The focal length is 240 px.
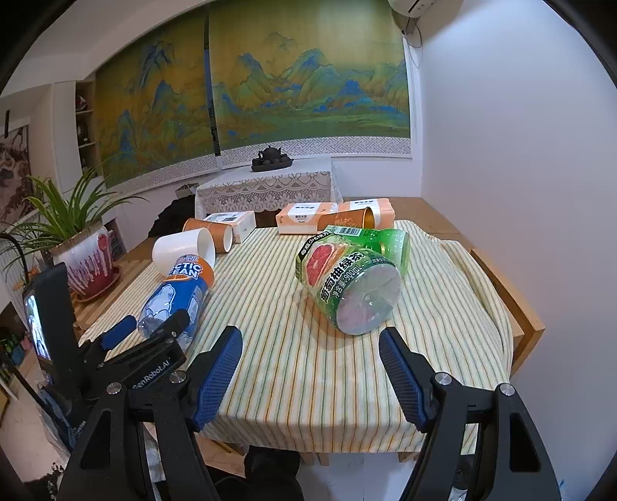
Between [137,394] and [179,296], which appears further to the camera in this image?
[179,296]

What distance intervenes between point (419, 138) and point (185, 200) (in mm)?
1753

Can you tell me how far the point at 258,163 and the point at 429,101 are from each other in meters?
1.253

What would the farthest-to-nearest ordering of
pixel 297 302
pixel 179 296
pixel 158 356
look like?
1. pixel 297 302
2. pixel 179 296
3. pixel 158 356

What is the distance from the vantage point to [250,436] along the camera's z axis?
190mm

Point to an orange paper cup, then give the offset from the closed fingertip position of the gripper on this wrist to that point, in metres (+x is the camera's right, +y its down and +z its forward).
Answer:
[210, 233], offset (-0.176, -0.096, 0.265)

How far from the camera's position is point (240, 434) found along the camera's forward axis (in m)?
0.189

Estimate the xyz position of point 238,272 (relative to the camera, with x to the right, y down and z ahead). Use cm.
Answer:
(-11.4, 0.8, 37.4)

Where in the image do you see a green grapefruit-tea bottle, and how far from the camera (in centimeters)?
(347,278), 20.2 centimeters

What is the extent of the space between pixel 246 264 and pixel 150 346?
0.257 m

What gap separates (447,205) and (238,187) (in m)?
1.243

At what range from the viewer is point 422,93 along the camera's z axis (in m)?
1.256

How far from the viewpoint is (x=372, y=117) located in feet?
4.766

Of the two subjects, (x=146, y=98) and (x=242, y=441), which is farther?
(x=146, y=98)

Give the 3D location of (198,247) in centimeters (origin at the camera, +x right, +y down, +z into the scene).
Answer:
(-17.6, -3.1, 34.8)

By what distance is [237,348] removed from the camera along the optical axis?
0.369 ft

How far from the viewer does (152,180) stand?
178.1 centimetres

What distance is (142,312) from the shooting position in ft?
0.654

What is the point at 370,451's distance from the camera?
0.179m
